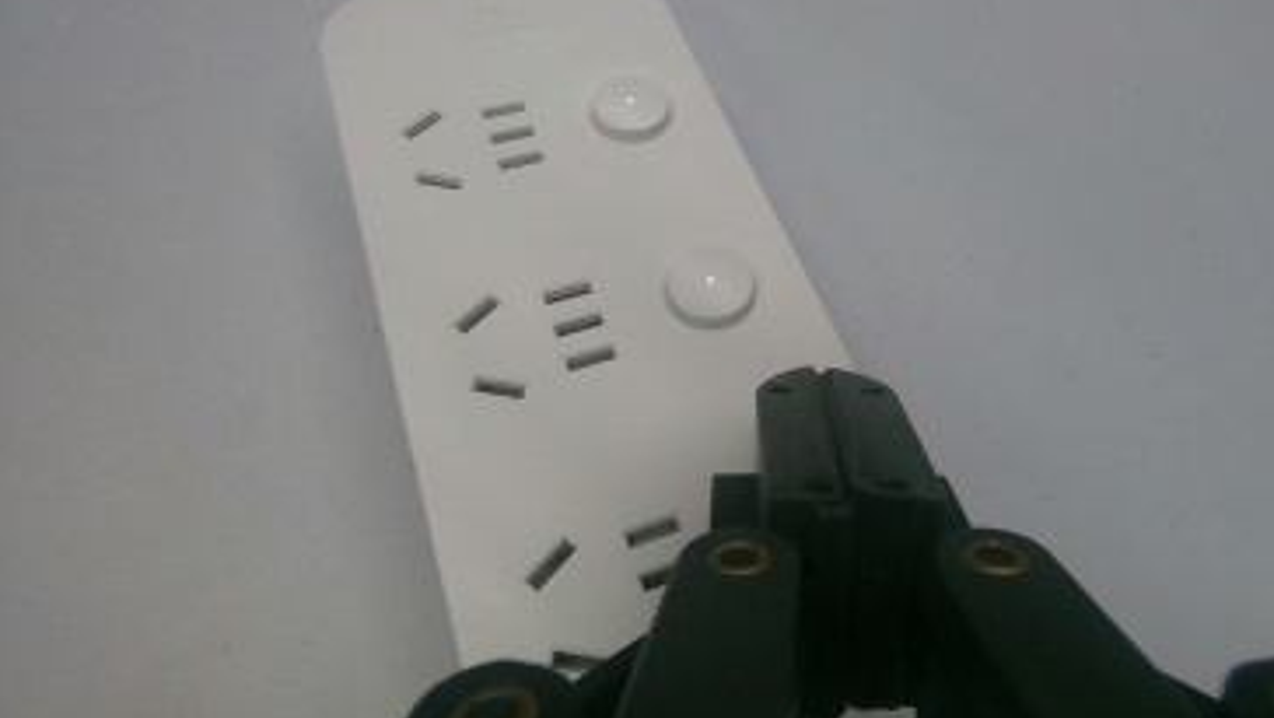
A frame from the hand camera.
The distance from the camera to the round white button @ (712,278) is 12 cm.
